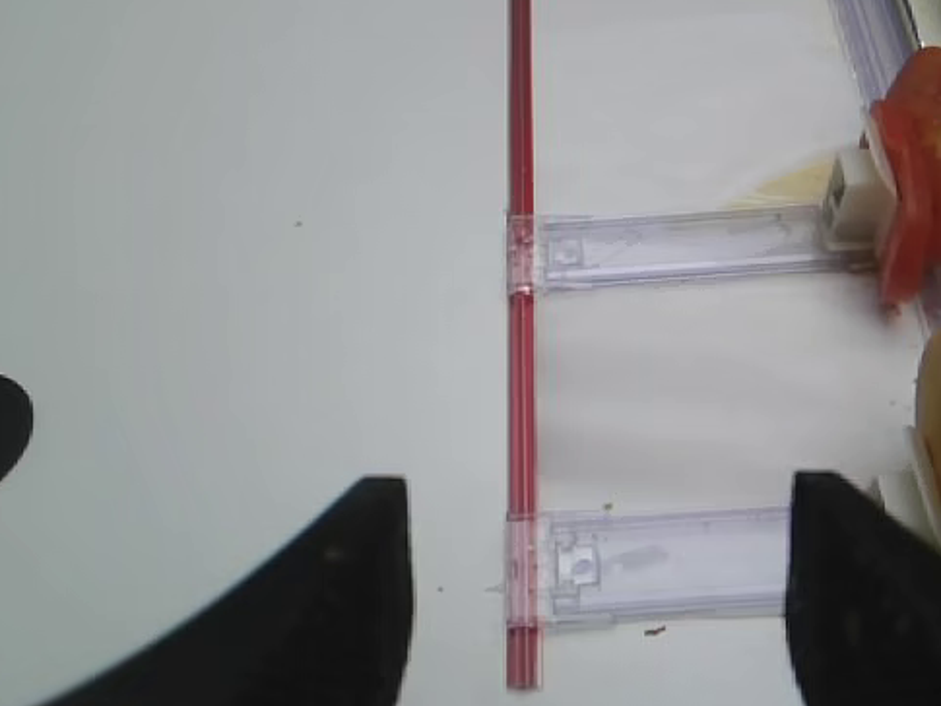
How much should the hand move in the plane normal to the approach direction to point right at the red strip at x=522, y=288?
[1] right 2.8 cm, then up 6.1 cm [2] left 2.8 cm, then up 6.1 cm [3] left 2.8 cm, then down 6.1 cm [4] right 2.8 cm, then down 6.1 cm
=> [3]
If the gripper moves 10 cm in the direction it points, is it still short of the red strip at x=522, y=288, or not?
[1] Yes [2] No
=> [1]
